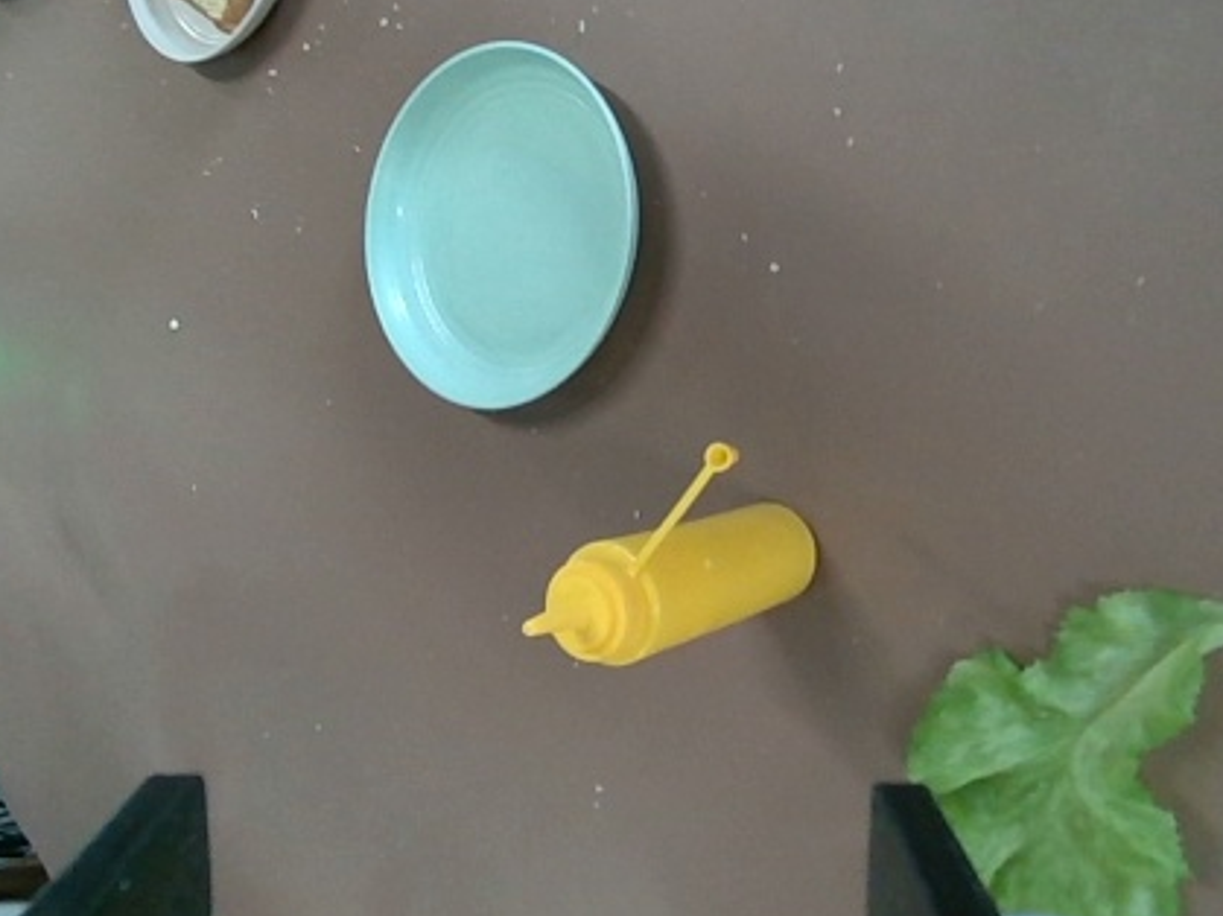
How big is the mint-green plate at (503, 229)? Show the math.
Physical span: about 19.7 cm
Edges: (502, 42), (502, 406)
Span in pixels = 406 - 42 = 364 px
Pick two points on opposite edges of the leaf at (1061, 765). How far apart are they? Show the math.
Physical span: about 13.8 cm
Edges: (1022, 911), (1108, 596)
Span in pixels = sqrt((1108 - 1022)^2 + (911 - 596)^2) = 327 px
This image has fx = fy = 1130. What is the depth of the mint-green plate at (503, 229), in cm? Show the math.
Distance = focal length * physical span / span in pixels = 1130 * 19.7 / 364 = 61.2 cm
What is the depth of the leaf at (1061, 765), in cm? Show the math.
Distance = focal length * physical span / span in pixels = 1130 * 13.8 / 327 = 47.7 cm
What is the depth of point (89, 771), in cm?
92.7
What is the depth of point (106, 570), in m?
0.91
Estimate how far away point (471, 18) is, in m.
0.66
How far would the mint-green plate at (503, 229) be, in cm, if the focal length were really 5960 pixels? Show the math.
Distance = focal length * physical span / span in pixels = 5960 * 19.7 / 364 = 322.6 cm
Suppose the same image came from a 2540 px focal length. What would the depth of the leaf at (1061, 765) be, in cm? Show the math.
Distance = focal length * physical span / span in pixels = 2540 * 13.8 / 327 = 107.2 cm
